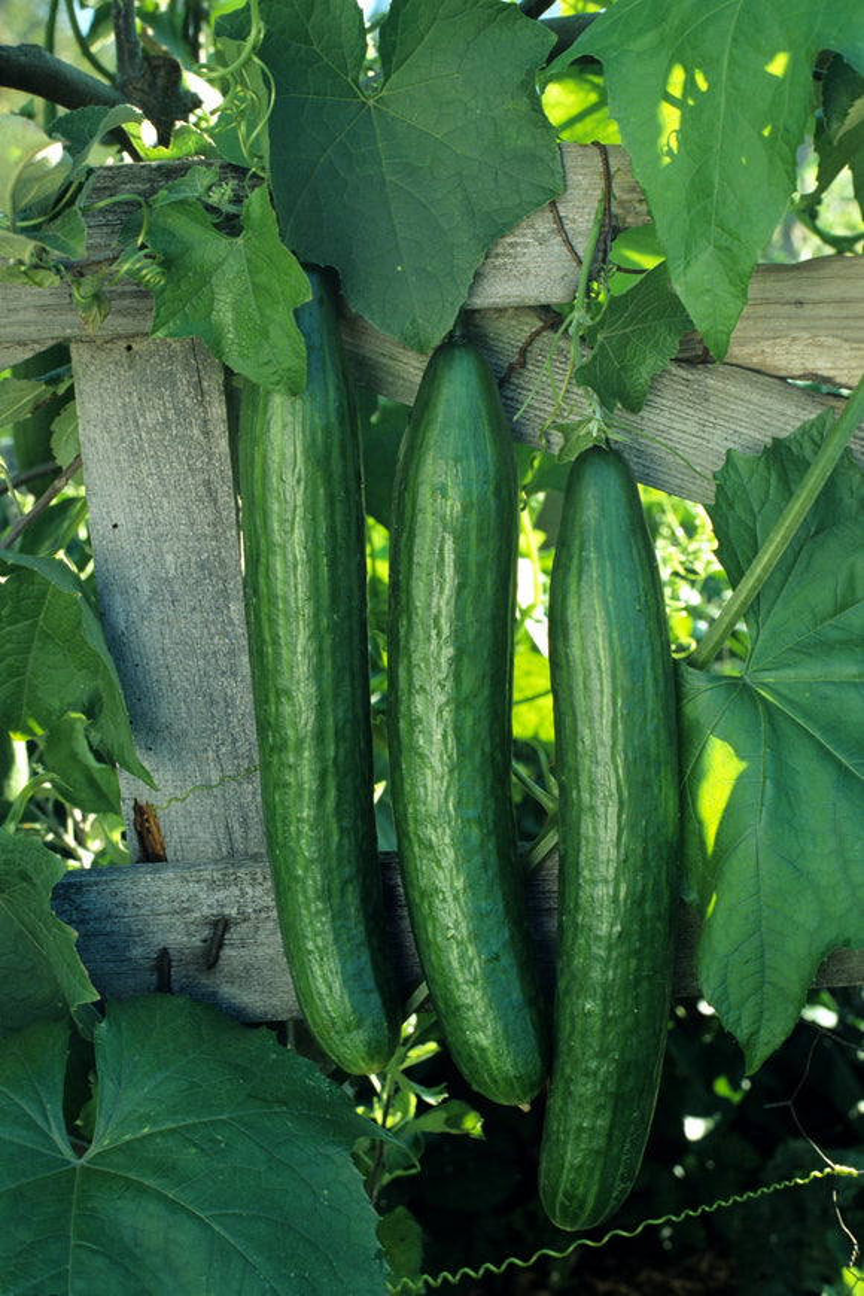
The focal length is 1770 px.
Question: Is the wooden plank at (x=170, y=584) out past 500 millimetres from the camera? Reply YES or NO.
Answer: YES

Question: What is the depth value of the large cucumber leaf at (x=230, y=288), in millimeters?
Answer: 725 millimetres

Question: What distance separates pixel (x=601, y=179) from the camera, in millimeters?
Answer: 765 millimetres

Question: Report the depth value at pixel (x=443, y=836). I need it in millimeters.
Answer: 760 millimetres

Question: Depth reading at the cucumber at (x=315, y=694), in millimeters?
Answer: 763 millimetres

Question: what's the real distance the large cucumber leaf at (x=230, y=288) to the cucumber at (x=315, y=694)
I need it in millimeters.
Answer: 174 millimetres

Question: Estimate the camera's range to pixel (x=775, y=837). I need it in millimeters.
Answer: 752 millimetres

